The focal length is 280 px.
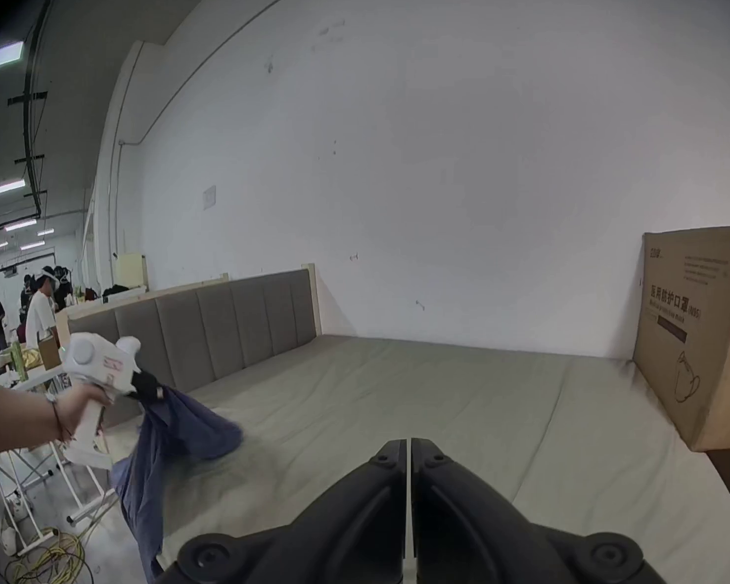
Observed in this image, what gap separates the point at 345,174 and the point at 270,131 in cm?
72.7

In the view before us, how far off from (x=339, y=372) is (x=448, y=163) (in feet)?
3.03

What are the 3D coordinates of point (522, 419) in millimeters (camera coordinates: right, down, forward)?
(367, 295, 539)

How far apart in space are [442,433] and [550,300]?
71.2 cm

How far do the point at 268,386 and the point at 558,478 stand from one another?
0.86m

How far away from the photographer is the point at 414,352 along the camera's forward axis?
1.09 metres

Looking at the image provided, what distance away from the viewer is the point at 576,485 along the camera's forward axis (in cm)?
30.4

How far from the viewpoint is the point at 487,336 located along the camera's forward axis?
106.1 centimetres

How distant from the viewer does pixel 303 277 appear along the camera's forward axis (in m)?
1.42

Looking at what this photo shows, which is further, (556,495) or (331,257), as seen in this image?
(331,257)

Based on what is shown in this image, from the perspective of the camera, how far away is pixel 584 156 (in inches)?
29.82

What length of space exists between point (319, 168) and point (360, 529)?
1.54m

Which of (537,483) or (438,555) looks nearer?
(438,555)

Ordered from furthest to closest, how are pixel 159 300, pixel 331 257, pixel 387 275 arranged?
pixel 331 257 → pixel 387 275 → pixel 159 300

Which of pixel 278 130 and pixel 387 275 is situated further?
pixel 278 130

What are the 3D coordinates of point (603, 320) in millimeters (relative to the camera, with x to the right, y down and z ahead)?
(899, 82, 798)

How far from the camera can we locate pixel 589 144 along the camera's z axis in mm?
736

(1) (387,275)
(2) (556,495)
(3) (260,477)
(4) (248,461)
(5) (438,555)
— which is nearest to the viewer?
(5) (438,555)

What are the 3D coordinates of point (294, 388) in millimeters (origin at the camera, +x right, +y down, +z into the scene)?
(-236, 304, 857)

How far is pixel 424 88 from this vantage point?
104.7cm

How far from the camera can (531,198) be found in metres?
0.90

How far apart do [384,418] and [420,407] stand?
10.1 cm

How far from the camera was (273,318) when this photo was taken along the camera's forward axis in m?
1.24
